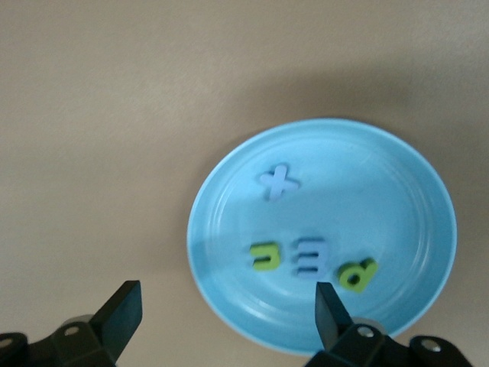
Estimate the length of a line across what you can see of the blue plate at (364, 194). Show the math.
True size ≈ 19.8 cm
Edge pixels: (190, 263), (452, 204)
Size in pixels = √((452 − 190)² + (263 − 204)²) = 269 px
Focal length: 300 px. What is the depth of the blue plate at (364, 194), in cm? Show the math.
Distance = focal length × true size ÷ size in pixels = 300 × 19.8 ÷ 269 = 22.1 cm
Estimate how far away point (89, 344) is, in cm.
9.5
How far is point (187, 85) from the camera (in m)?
0.225
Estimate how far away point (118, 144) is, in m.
0.244
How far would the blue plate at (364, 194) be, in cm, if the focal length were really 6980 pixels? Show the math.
Distance = focal length × true size ÷ size in pixels = 6980 × 19.8 ÷ 269 = 513.8 cm
